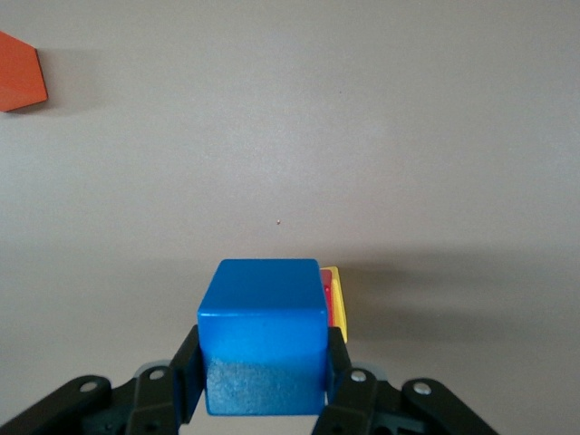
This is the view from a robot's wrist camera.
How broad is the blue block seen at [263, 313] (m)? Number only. 0.048
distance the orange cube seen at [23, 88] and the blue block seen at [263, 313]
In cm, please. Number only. 31.9
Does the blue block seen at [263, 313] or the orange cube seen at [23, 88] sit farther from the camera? orange cube
